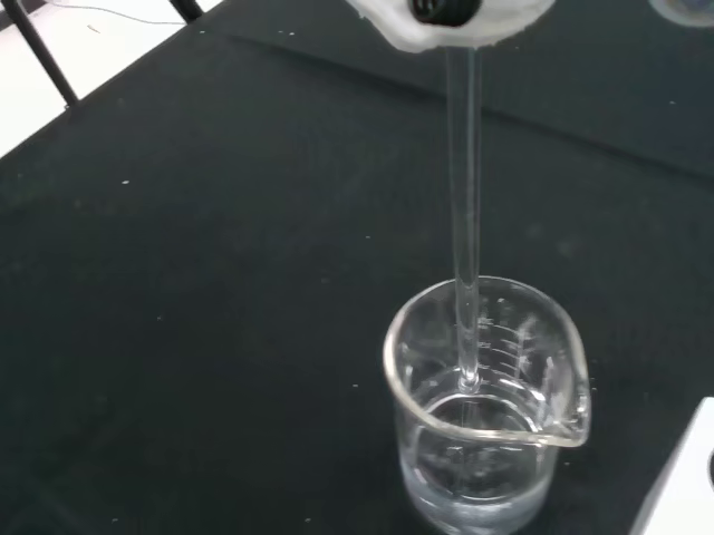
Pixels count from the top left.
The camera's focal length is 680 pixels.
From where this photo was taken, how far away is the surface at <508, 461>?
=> 9.4 inches
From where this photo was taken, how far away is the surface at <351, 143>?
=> 18.4 inches
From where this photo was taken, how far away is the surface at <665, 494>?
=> 8.2 inches
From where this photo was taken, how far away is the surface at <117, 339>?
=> 14.9 inches
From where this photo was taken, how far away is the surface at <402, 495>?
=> 12.0 inches
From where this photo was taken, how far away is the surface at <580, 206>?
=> 16.0 inches
